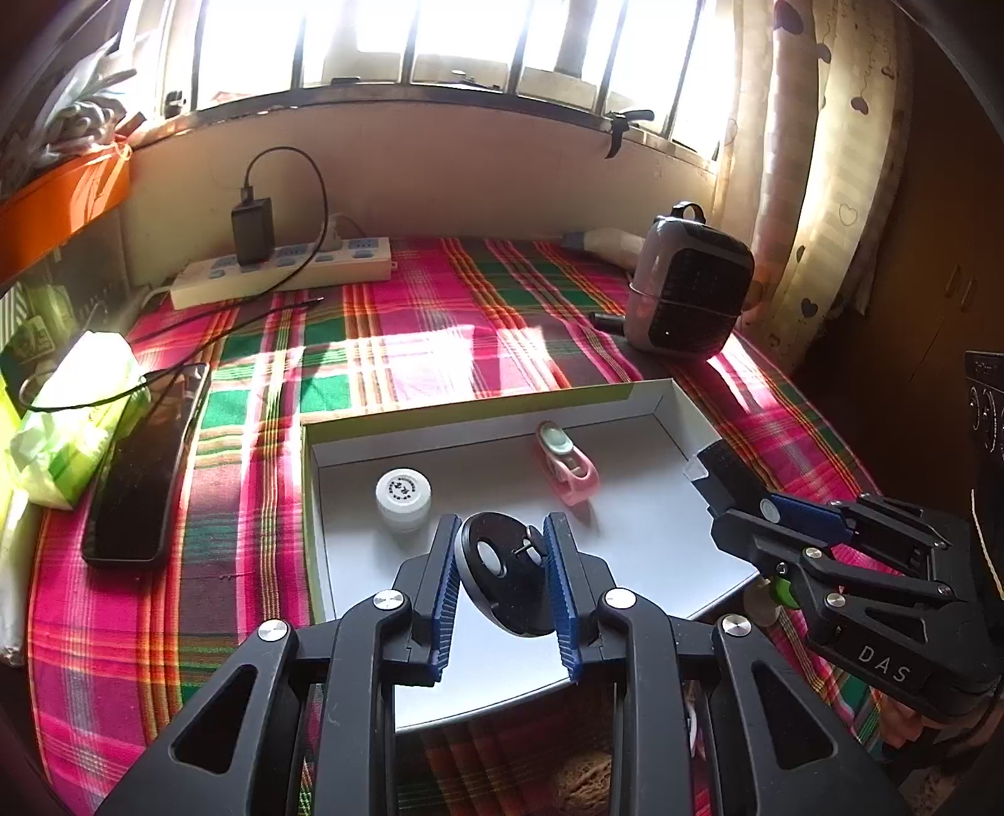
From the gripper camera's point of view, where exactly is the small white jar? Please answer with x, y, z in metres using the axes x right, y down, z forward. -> (-0.047, 0.033, 0.178)
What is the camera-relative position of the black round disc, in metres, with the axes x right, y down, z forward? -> (0.000, 0.041, 0.098)
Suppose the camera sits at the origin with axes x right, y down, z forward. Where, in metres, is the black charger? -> (-0.253, -0.201, 0.295)
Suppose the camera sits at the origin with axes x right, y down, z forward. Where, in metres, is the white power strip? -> (-0.222, -0.159, 0.323)
